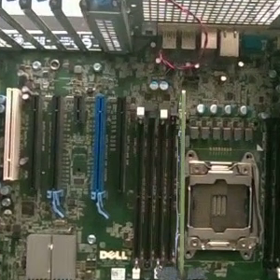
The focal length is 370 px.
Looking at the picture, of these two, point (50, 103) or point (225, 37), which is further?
point (50, 103)

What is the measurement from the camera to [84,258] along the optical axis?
0.352 metres

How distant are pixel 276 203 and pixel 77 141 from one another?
20.0 cm

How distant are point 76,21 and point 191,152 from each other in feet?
0.520

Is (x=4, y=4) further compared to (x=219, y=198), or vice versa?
(x=219, y=198)

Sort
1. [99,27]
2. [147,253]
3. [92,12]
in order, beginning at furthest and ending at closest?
[147,253] → [99,27] → [92,12]

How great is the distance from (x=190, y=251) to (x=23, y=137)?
0.193m

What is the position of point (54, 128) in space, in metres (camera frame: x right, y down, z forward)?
(-0.079, -0.011, 0.350)

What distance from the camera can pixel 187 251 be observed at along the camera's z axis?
0.345m

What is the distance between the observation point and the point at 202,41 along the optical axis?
1.074ft

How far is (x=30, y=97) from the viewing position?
35.4 cm

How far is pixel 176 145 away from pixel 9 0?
0.186 meters

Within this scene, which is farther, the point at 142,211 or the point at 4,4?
the point at 142,211

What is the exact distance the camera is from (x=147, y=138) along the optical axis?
35.1 centimetres

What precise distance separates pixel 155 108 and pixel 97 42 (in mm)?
81

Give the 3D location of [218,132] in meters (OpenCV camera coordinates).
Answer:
(0.075, -0.007, 0.346)

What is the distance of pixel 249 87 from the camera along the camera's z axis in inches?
13.86

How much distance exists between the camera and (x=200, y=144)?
0.351 metres

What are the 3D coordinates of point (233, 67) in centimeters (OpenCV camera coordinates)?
(9.1, -7.0, 35.3)

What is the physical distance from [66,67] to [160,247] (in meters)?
0.194

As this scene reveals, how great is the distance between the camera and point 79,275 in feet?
1.154

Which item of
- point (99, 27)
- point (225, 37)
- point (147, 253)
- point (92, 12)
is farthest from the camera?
point (147, 253)

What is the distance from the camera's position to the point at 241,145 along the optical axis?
35.0 cm
